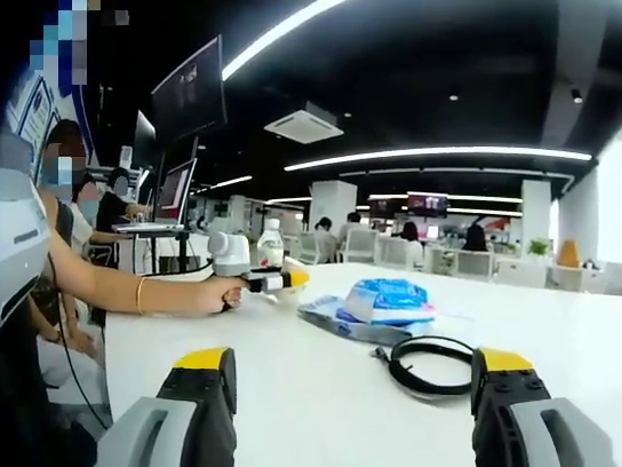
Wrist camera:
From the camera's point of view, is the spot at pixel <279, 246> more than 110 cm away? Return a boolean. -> False
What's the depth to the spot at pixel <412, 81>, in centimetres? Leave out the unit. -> 237.3
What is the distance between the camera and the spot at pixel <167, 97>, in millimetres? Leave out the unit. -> 853
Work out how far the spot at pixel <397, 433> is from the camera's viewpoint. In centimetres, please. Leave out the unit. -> 14.0
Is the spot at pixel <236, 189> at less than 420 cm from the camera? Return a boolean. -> False
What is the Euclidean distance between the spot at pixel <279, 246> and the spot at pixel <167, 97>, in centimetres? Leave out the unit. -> 95.1
